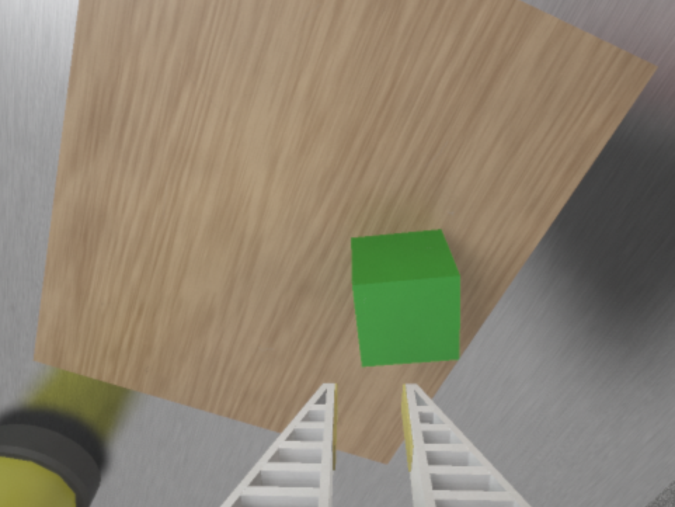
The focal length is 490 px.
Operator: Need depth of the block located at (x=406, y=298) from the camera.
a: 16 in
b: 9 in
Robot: b: 9 in
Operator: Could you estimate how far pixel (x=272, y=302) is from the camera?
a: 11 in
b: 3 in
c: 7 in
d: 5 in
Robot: a: 11 in
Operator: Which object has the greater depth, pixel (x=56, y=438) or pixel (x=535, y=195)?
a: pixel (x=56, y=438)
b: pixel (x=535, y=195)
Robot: a: pixel (x=56, y=438)
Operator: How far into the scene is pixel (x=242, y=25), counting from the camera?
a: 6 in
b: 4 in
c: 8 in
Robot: c: 8 in
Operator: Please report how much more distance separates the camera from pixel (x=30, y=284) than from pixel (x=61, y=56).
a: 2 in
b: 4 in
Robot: a: 2 in
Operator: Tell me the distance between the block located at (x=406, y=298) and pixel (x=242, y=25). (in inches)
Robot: 5 in.
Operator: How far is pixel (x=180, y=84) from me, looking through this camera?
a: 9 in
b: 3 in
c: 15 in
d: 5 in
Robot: a: 9 in
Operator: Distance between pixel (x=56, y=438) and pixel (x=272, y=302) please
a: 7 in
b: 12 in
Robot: a: 7 in
